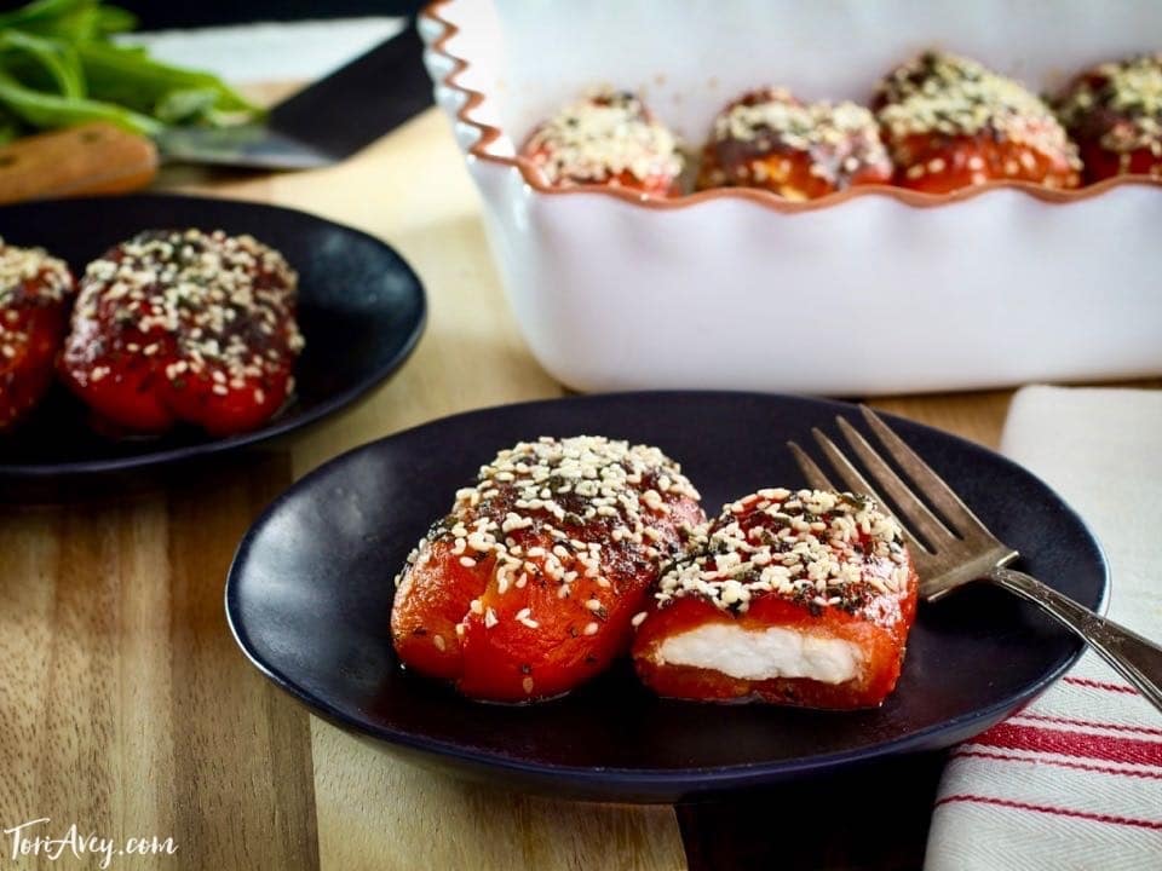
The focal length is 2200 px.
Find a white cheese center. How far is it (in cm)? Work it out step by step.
Pixel: (761, 655)
Edges: (660, 647), (861, 662)
Size in the image = sqrt((861 - 660)^2 + (662 - 647)^2) = 202 px
Physical size ≈ 4.6 cm
Depth = focal length * physical size / size in the image = 2200 * 4.6 / 202 = 50.1 cm
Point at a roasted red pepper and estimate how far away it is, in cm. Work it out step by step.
Pixel: (541, 567)
Edges: (415, 669), (672, 463)
Size in the image = sqrt((672 - 415)^2 + (669 - 463)^2) = 329 px
Physical size ≈ 7.8 cm
Depth = focal length * physical size / size in the image = 2200 * 7.8 / 329 = 52.2 cm
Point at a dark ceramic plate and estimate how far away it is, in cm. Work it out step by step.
Pixel: (620, 720)
Edges: (226, 599), (1098, 605)
Size in the image = sqrt((1098 - 226)^2 + (605 - 599)^2) = 872 px
Physical size ≈ 21.1 cm
Depth = focal length * physical size / size in the image = 2200 * 21.1 / 872 = 53.2 cm
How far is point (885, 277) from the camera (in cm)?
64.9
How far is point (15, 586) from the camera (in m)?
0.607
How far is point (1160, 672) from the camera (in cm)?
48.6
